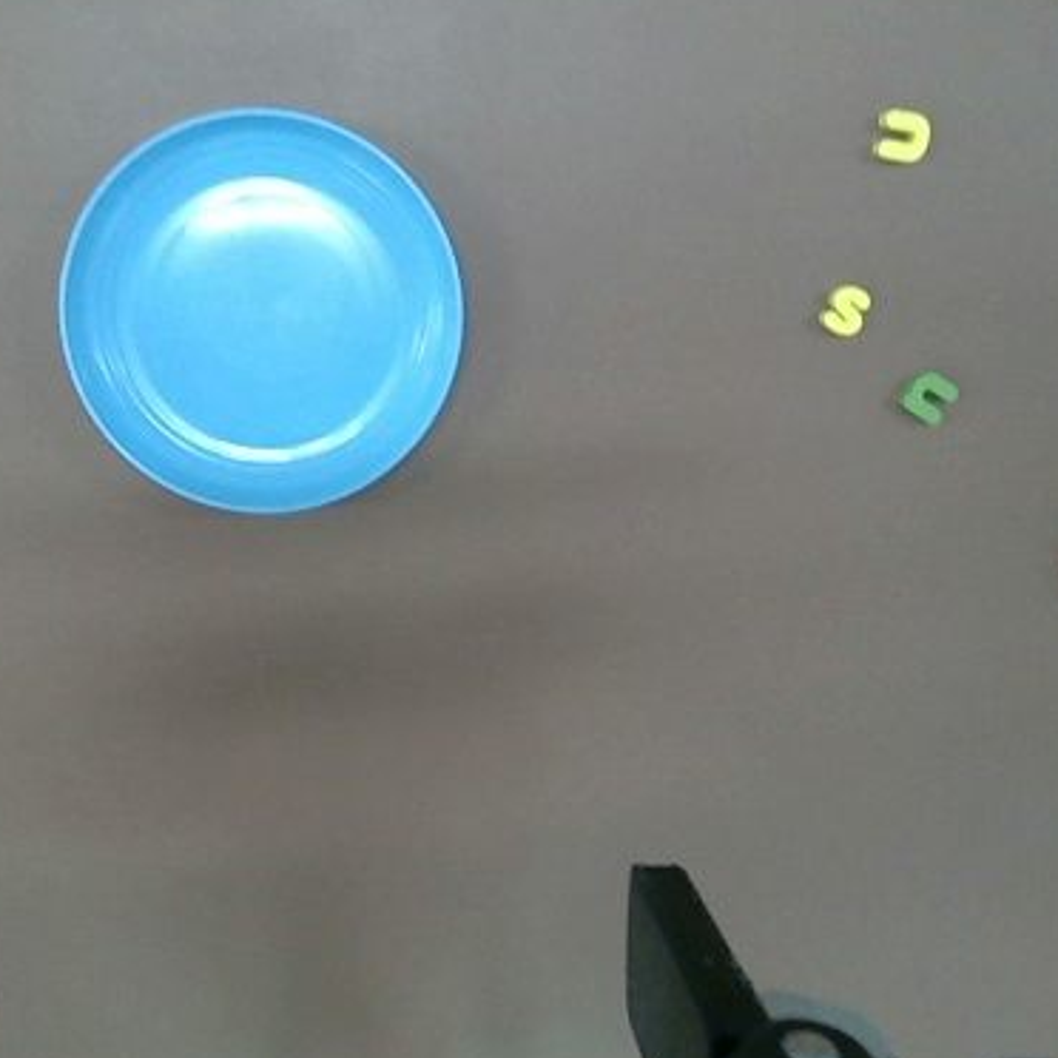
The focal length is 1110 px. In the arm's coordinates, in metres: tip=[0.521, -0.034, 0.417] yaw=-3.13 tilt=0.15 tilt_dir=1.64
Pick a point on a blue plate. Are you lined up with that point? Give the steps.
Blue plate: at (260, 311)
Where the gripper would land: (347, 401)
Gap right in the image ≈ -0.043 m
Gap up in the image ≈ 0.047 m
Image right, in the arm's axes = (cos(yaw), sin(yaw)) = (cos(-3.13), sin(-3.13)) = (-1.000, -0.012)
Image up, in the arm's axes = (-sin(yaw), cos(yaw)) = (0.012, -1.000)
Move = gap right · image right + gap up · image up = -0.043 · (-1.000, -0.012) + 0.047 · (0.012, -1.000) = (0.044, -0.046) m
Target = tip + move = (0.521, -0.034) + (0.044, -0.046) = (0.565, -0.080) m
Length of the move = √(0.044² + (-0.046)²) = 0.064 m
Lined up (within 0.02 m)? 0.064 ≥ 0.02, so no
